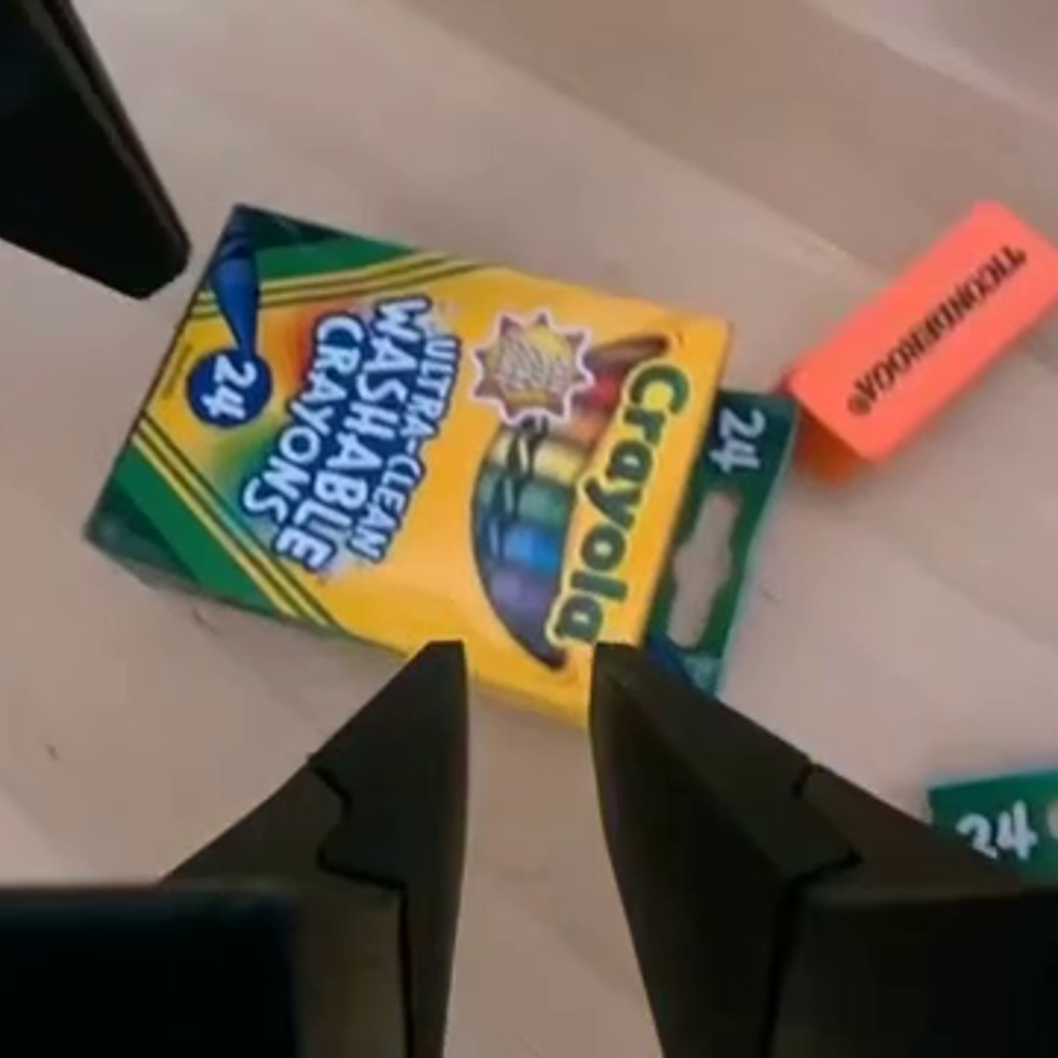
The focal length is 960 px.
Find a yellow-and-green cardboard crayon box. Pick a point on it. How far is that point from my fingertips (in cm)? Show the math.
Where the fingertips would meet: at (543, 686), depth ≈ 10.9 cm
Yellow-and-green cardboard crayon box: at (401, 474), depth ≈ 16.4 cm
Ahead = object depth - fingertip depth = 16.4 - 10.9 = 5.5 cm
Right of the fingertips ≈ -1.9 cm
Down from the fingertips ≈ -2.7 cm
Total distance = √(ahead² + right² + down²) = √(5.5² + (-1.9)² + (-2.7)²) = 6.4 cm
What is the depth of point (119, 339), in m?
0.211
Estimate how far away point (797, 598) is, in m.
0.177
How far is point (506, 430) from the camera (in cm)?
16.4
